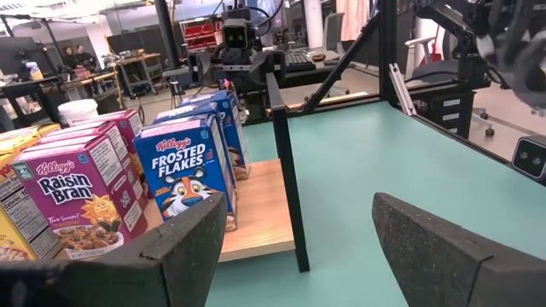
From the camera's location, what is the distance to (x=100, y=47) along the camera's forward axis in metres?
3.898

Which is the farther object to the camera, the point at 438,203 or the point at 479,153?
the point at 479,153

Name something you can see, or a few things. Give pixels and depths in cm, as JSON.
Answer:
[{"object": "pink Raisin Bran box", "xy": [77, 200], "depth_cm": 27.0}]

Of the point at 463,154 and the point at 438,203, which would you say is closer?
the point at 438,203

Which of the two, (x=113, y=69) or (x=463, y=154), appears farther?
(x=113, y=69)

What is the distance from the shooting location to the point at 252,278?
0.990 feet

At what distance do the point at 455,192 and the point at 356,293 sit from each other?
0.730 ft

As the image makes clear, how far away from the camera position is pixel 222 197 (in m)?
0.101

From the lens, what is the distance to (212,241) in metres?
0.089

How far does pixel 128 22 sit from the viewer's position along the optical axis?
387.5 centimetres

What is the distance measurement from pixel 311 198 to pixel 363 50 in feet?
1.795

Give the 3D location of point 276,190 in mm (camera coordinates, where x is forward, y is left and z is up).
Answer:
(375, -2, -47)

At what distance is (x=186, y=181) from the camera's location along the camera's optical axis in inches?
10.81

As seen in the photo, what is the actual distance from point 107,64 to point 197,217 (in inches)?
185.14

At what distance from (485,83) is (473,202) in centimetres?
55.7

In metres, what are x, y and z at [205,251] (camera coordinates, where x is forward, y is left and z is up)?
(0.082, 0.021, -0.029)

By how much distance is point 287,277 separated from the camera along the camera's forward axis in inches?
11.64

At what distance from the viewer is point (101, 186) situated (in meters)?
0.266
